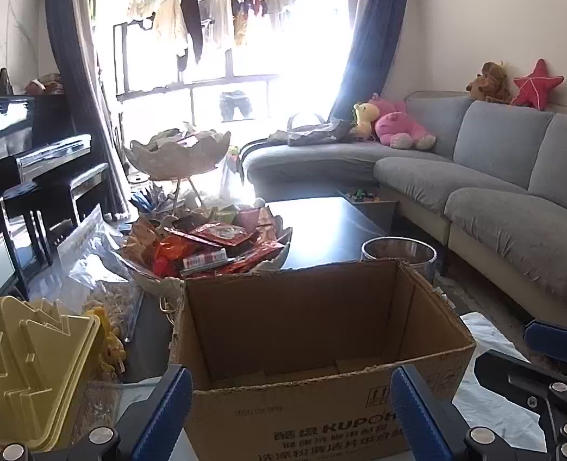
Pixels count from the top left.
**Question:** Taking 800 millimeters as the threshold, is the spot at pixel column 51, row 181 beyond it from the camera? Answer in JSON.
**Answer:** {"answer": true}

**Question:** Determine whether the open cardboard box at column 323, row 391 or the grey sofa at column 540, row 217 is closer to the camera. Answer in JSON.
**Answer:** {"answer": "open cardboard box"}

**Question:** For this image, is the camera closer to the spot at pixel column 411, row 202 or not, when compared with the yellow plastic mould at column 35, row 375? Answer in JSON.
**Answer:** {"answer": false}

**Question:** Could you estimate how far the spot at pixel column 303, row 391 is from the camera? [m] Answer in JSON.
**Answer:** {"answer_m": 0.199}

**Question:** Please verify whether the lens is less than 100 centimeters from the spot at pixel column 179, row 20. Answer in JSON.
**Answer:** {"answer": false}

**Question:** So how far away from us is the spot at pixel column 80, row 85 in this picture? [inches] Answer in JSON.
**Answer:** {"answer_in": 81.2}

